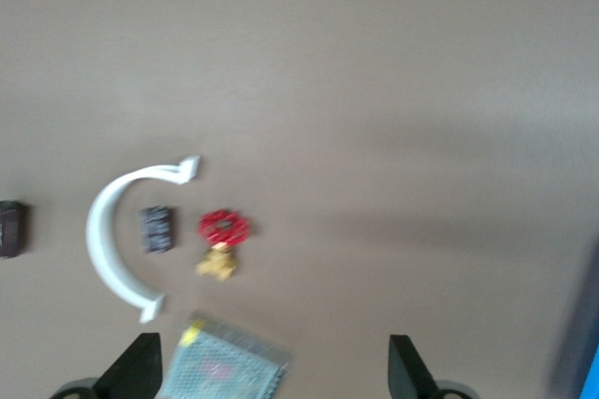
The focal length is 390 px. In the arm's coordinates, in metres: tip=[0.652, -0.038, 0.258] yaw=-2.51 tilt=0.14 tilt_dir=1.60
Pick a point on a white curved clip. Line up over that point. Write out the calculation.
White curved clip: pixel (101, 233)
Spot straight below the gripper: (308, 218)
Offset right in the image ≈ -0.234 m
Offset up in the image ≈ -0.016 m
Image right, in the arm's axes = (cos(yaw), sin(yaw)) = (cos(-2.51), sin(-2.51)) = (-0.807, -0.590)
Image up, in the arm's axes = (-sin(yaw), cos(yaw)) = (0.590, -0.807)
Move = offset right · image right + offset up · image up = -0.234 · (-0.807, -0.590) + (-0.016) · (0.590, -0.807) = (0.179, 0.151) m
Target = tip + move = (0.652, -0.038) + (0.179, 0.151) = (0.831, 0.113) m
Distance to move = √(0.179² + 0.151²) = 0.234 m
Already lined up (within 0.02 m)? 0.234 ≥ 0.02, so no
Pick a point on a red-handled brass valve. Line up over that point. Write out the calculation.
Red-handled brass valve: pixel (222, 236)
Spot straight below the gripper: (308, 218)
Offset right in the image ≈ -0.084 m
Offset up in the image ≈ -0.010 m
Image right, in the arm's axes = (cos(yaw), sin(yaw)) = (cos(-2.51), sin(-2.51)) = (-0.807, -0.590)
Image up, in the arm's axes = (-sin(yaw), cos(yaw)) = (0.590, -0.807)
Move = offset right · image right + offset up · image up = -0.084 · (-0.807, -0.590) + (-0.010) · (0.590, -0.807) = (0.062, 0.058) m
Target = tip + move = (0.652, -0.038) + (0.062, 0.058) = (0.714, 0.020) m
Distance to move = √(0.062² + 0.058²) = 0.085 m
Already lined up (within 0.02 m)? 0.085 ≥ 0.02, so no
